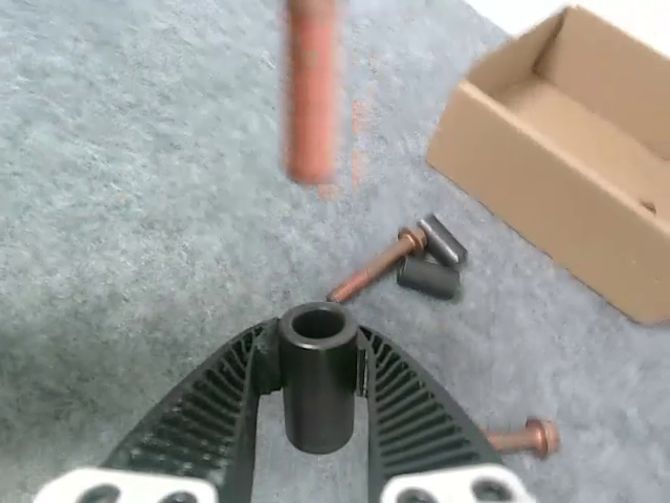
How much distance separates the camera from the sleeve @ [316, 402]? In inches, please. About 4.7 in.
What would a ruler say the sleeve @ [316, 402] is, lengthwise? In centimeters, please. About 4.2 cm.
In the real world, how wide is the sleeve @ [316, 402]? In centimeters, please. About 1.9 cm.
